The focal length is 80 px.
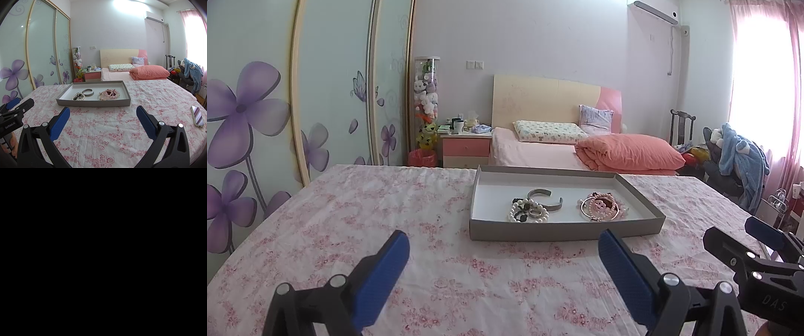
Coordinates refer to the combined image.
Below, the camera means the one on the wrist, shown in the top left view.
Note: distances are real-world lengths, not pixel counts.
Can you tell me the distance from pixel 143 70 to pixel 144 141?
48.96 inches

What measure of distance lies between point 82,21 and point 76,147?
9.032 ft

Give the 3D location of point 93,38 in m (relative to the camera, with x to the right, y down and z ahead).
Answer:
(-0.289, -1.333, 2.079)

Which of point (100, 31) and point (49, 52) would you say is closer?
point (49, 52)

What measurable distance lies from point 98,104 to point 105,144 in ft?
0.533

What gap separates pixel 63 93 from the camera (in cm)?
38.7

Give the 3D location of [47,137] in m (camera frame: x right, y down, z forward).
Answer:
(-0.046, 0.045, 0.043)

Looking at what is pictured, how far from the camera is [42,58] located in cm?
101.6

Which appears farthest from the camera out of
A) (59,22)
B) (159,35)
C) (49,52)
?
(159,35)

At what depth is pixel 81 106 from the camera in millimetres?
317

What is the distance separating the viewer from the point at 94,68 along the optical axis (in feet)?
7.333

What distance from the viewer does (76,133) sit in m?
0.195

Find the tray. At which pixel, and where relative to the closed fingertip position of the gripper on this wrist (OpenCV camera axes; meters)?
(93, 103), offset (-0.040, 0.039, 0.174)

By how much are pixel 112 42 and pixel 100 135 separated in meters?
2.389

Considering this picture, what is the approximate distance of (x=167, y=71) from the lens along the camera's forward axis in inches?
43.17

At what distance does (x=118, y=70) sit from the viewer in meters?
1.904

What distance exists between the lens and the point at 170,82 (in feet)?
1.539
